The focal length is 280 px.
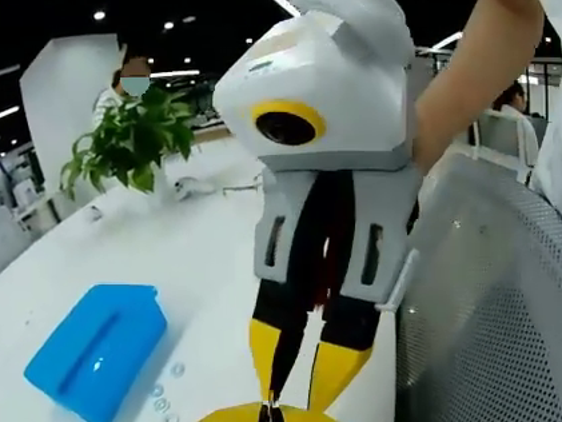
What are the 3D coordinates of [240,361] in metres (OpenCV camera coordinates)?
(-0.038, 0.142, 0.239)

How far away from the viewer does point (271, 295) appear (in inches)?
5.37

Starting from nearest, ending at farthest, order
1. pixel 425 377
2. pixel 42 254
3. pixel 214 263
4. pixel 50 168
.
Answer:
1. pixel 425 377
2. pixel 214 263
3. pixel 42 254
4. pixel 50 168

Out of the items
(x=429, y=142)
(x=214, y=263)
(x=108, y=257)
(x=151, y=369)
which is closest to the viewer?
(x=429, y=142)

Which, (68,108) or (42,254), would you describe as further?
(68,108)

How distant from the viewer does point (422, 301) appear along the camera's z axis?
0.243m

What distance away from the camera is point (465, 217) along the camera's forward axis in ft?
0.758

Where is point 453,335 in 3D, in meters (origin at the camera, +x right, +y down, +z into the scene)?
(0.140, 0.093, 0.179)

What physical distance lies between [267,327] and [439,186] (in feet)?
0.841

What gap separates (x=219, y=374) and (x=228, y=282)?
145 mm

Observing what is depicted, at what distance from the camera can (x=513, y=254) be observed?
15.8 cm

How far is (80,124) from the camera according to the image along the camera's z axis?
90.36 inches

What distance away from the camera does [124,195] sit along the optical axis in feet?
3.119

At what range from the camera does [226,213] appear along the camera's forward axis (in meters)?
0.581

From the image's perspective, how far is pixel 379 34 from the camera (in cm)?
8.3

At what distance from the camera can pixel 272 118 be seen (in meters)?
0.093

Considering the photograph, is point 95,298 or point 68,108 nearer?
point 95,298

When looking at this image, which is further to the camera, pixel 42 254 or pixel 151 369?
pixel 42 254

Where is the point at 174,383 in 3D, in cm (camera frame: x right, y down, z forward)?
(-10.4, 16.2, 21.9)

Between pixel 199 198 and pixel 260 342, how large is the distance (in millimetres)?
621

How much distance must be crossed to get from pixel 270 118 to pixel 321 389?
4.57 inches

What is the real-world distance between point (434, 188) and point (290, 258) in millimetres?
238

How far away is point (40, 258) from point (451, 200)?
96.3 cm
